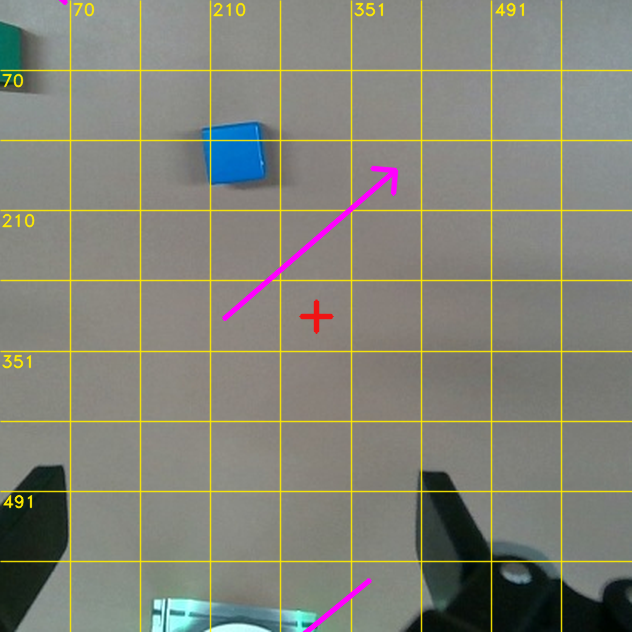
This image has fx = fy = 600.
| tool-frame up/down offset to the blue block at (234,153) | Up 0.12 metres |
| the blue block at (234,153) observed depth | 0.52 metres |
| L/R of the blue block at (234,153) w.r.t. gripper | Left |
